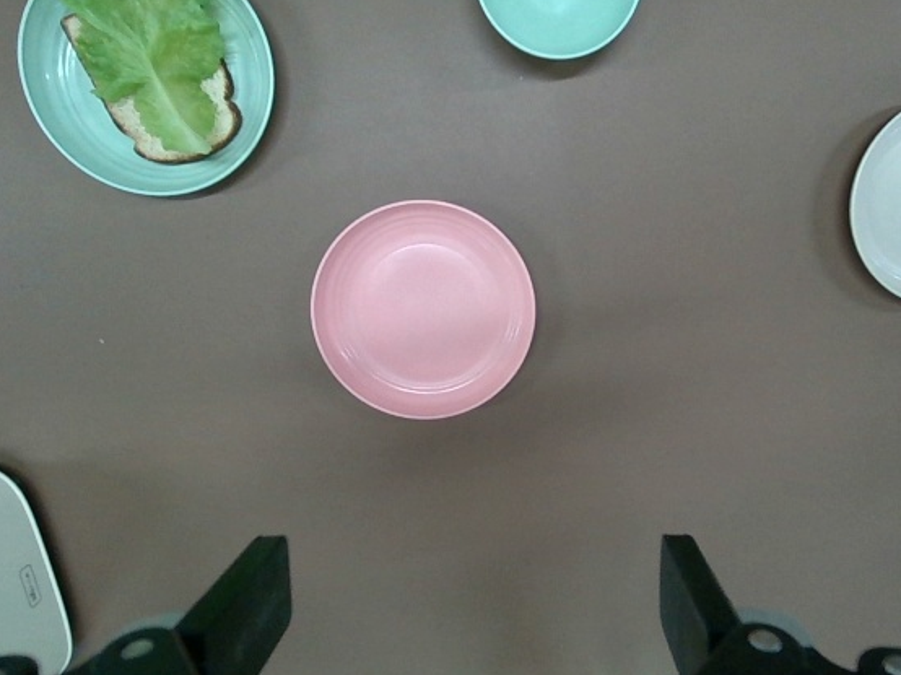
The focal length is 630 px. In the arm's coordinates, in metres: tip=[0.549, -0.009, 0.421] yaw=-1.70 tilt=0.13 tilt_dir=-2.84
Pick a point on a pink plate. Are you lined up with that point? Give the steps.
Pink plate: at (423, 311)
Where the gripper would land: (478, 284)
Offset right in the image: about -0.051 m
Offset up in the image: about -0.024 m
Image right, in the arm's axes = (cos(yaw), sin(yaw)) = (cos(-1.70), sin(-1.70)) = (-0.129, -0.992)
Image up, in the arm's axes = (-sin(yaw), cos(yaw)) = (0.992, -0.129)
Move = offset right * image right + offset up * image up = -0.051 * (-0.129, -0.992) + (-0.024) * (0.992, -0.129) = (-0.017, 0.054) m
Goal = tip + move = (0.549, -0.009) + (-0.017, 0.054) = (0.532, 0.045) m
Length of the move = sqrt((-0.017)^2 + 0.054^2) = 0.057 m
Lined up (within 0.02 m)? 0.057 >= 0.02, so no
